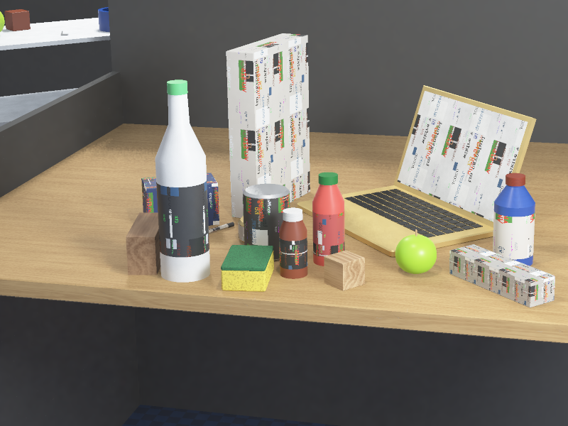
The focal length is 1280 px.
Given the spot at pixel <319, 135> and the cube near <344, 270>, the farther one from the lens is the spot at pixel <319, 135>.
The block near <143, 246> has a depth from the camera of 197 cm.
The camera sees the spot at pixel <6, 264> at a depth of 204 cm.
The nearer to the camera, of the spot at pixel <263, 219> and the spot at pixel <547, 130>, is the spot at pixel <263, 219>.
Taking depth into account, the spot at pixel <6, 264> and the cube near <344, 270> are 55 cm apart.
